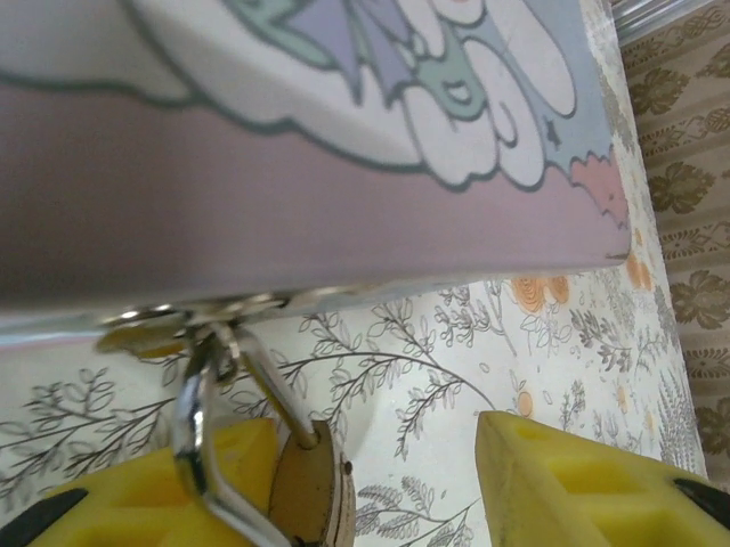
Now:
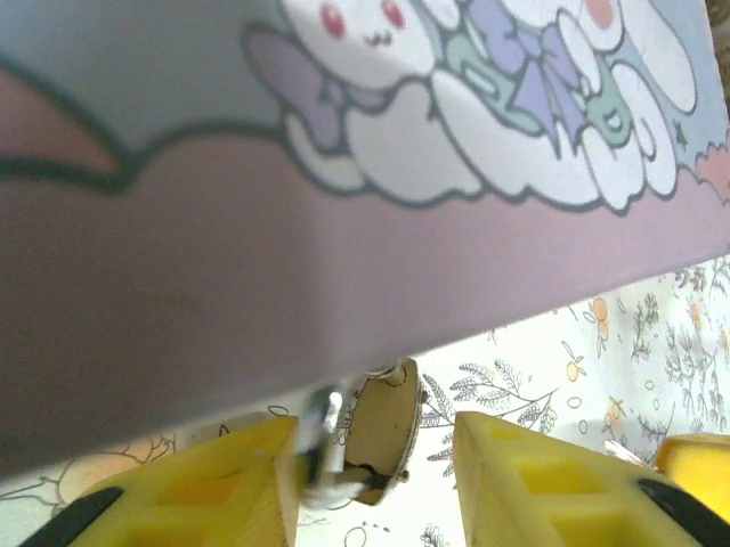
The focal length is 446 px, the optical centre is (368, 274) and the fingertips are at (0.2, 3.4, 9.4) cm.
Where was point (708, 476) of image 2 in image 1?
out of view
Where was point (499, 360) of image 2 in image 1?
[407, 478]
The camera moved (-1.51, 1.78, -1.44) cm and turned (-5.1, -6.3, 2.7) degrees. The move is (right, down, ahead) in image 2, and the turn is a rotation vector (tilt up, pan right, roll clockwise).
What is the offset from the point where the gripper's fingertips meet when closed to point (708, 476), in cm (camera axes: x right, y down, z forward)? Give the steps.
Match in image 1: out of view, so can't triangulate
Depth by eye ≈ 12.3 cm
Right of the camera ≈ 9.5 cm
Down from the camera ≈ 5.7 cm
From the fingertips = (right, down, depth) - fingertips = (9.5, 5.7, 12.3) - (0.2, 3.4, 9.4) = (9.3, 2.3, 2.9) cm
Between the fingers? no
